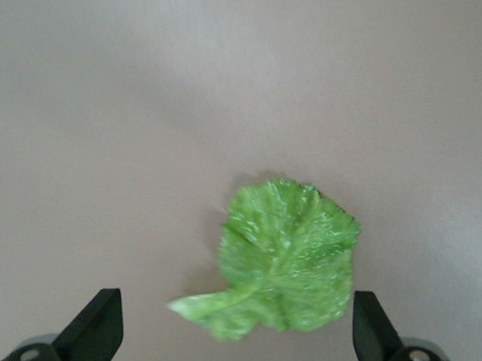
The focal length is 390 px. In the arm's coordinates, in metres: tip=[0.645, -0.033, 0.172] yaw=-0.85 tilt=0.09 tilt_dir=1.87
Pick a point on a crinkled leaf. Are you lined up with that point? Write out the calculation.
Crinkled leaf: pixel (289, 238)
Going straight down, the gripper lands at: (265, 228)
Offset right in the picture ≈ 0.020 m
Offset up in the picture ≈ -0.009 m
Picture right, in the arm's axes = (cos(yaw), sin(yaw)) = (cos(-0.85), sin(-0.85)) = (0.660, -0.751)
Picture up, in the arm's axes = (-sin(yaw), cos(yaw)) = (0.751, 0.660)
Move = offset right * picture right + offset up * picture up = 0.020 * (0.660, -0.751) + (-0.009) * (0.751, 0.660) = (0.006, -0.021) m
New position = tip + move = (0.645, -0.033) + (0.006, -0.021) = (0.651, -0.054) m
Length of the move = sqrt(0.006^2 + (-0.021)^2) = 0.022 m
Lined up (within 0.02 m)? 0.022 >= 0.02, so no
